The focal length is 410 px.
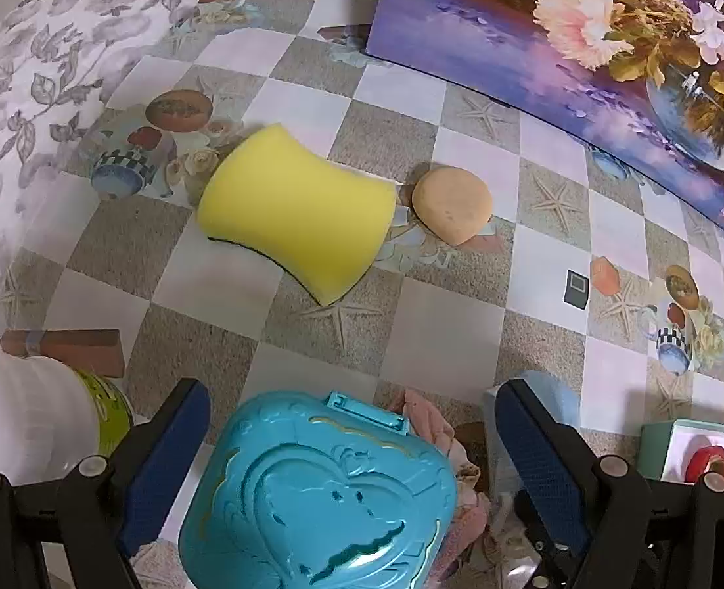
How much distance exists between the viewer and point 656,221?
28.7 centimetres

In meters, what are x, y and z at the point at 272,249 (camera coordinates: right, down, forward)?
(-0.045, -0.023, 0.201)

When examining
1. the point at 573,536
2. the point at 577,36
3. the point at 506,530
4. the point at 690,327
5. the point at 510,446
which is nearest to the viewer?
the point at 573,536

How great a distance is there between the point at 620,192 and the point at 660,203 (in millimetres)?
60

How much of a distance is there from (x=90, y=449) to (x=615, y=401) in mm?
299

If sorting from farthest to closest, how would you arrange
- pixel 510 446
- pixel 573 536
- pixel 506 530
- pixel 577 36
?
pixel 577 36 > pixel 506 530 > pixel 510 446 > pixel 573 536

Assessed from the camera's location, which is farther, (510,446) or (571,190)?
(571,190)

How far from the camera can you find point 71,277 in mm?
198

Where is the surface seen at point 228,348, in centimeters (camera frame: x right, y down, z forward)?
(-7.0, 2.9, 20.4)

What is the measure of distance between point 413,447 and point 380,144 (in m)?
0.203

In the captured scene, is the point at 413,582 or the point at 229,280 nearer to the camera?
the point at 413,582

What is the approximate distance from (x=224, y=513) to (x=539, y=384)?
6.73 inches

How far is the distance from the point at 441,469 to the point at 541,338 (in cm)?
14.5

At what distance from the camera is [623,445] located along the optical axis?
0.221 metres

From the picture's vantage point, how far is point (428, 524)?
114 mm

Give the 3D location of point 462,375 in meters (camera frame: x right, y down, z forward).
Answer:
(0.057, 0.046, 0.220)

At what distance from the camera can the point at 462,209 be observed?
0.237 m

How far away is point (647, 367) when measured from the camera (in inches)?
9.53

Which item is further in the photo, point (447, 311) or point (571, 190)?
point (571, 190)

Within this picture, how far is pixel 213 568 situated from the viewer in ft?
0.324

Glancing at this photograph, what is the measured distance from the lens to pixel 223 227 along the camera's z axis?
0.658ft

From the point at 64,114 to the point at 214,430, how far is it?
26.8cm

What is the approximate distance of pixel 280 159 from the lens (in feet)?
0.686
